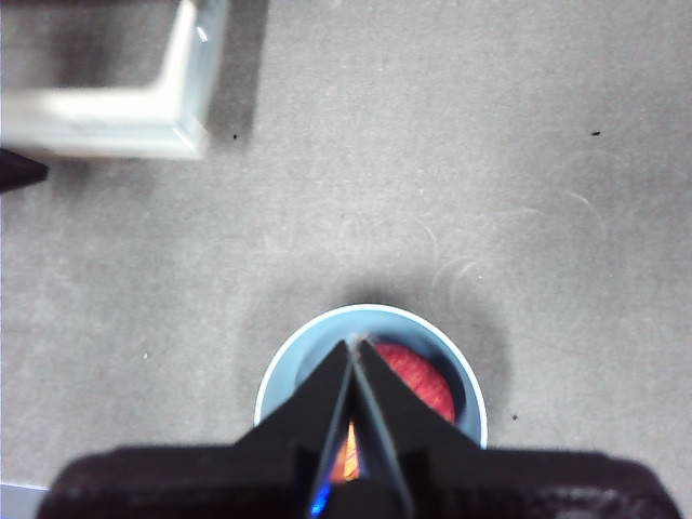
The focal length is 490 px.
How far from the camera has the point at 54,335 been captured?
0.355m

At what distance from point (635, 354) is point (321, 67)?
28.3 cm

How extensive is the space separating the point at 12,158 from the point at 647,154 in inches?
15.33

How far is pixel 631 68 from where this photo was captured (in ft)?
1.052

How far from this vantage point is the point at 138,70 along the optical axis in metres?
0.387

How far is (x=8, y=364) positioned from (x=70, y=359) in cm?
5.2

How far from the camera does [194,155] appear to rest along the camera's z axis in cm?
36.4

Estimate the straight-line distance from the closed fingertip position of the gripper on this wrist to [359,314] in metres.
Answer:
0.141

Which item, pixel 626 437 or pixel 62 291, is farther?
pixel 62 291

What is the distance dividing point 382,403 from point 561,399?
0.777 ft

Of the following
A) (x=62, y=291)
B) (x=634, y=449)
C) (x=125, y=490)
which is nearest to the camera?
(x=125, y=490)

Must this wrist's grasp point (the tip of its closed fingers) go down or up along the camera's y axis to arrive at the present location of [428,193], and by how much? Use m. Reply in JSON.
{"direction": "up", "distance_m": 0.070}

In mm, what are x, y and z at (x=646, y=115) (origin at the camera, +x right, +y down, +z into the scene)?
(186, -92, 313)

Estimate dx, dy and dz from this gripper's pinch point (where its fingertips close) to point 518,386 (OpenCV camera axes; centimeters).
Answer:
(9.9, 5.2, 16.2)

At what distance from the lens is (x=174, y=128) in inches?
13.35

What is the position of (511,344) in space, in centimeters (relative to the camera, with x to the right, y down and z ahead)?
(9.7, 5.3, 30.1)

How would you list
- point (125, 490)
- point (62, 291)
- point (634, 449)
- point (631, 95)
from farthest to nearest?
point (62, 291) → point (631, 95) → point (634, 449) → point (125, 490)

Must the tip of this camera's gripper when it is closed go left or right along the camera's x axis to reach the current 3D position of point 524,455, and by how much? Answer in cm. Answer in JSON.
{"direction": "right", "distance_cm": 2.0}

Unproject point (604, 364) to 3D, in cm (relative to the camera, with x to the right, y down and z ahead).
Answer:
(14.8, 6.3, 29.0)

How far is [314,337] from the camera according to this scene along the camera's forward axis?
27.9cm

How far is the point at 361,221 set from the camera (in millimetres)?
333

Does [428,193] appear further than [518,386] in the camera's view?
Yes

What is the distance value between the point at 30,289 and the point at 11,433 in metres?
0.103

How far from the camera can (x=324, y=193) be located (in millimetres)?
341

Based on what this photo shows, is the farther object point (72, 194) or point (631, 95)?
point (72, 194)

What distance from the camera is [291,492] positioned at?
0.173ft

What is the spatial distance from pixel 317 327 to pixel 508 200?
150 mm
